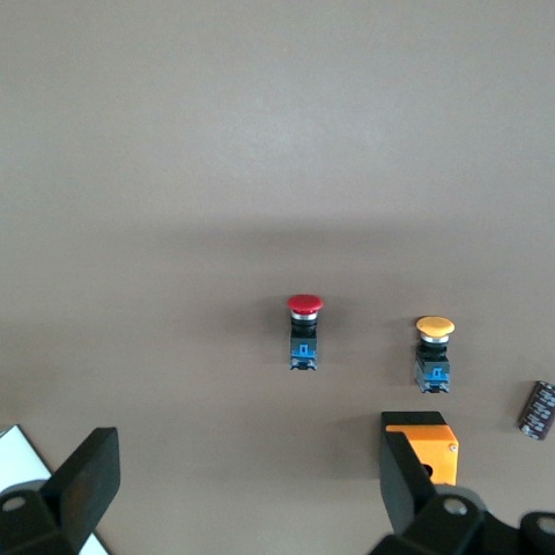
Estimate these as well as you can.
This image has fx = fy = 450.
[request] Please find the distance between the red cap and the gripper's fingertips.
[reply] 12.5 inches
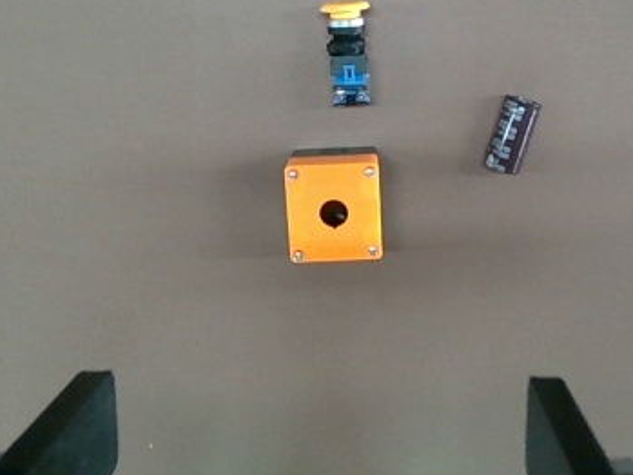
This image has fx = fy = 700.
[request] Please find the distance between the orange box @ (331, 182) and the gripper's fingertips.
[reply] 14.6 inches
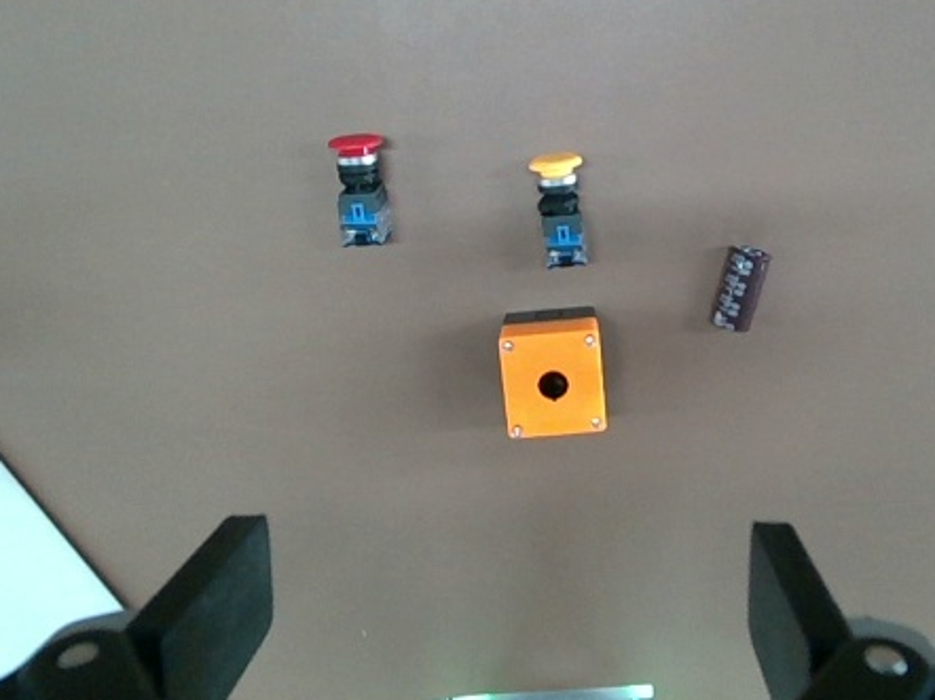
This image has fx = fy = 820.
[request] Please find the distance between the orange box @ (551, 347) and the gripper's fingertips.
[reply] 16.5 inches
